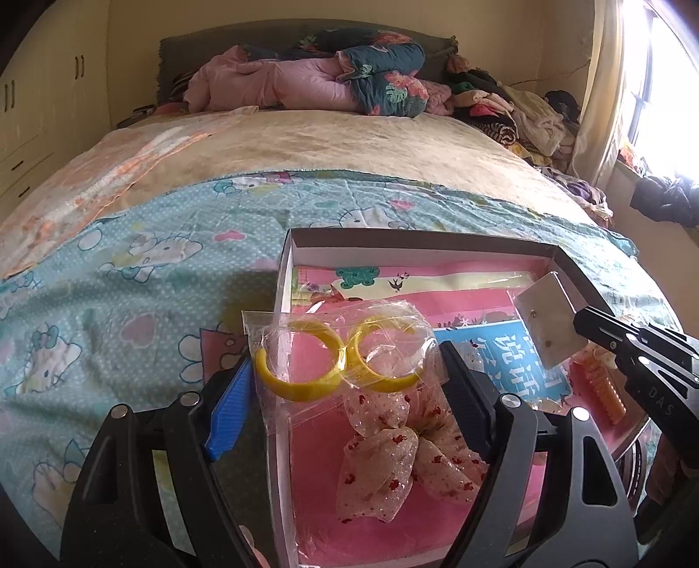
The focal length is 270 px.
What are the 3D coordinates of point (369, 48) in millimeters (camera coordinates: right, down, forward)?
(91, -1008, 857)

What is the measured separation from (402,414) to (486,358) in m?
0.093

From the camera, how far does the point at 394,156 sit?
49.1cm

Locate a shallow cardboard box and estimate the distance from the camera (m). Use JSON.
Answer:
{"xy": [419, 241], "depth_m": 0.228}

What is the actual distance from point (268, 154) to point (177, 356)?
0.405 meters

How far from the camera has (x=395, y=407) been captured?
11.4 centimetres

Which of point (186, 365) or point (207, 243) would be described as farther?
point (207, 243)

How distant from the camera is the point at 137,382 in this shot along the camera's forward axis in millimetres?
126

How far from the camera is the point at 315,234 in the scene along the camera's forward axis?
0.694 ft

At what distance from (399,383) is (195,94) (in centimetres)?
154.1

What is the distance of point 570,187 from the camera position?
1.033 m

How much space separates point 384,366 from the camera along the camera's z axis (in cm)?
10.5

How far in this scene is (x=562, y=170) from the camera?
48.59 inches

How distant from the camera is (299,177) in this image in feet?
1.186

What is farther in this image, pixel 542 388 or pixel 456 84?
pixel 456 84

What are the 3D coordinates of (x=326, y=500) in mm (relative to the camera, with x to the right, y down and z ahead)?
(-11, 111, 100)

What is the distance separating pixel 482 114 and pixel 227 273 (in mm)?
1632

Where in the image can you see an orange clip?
[609,393]

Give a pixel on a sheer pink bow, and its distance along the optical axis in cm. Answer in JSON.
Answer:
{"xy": [393, 454], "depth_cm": 9.5}

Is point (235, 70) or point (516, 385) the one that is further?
point (235, 70)
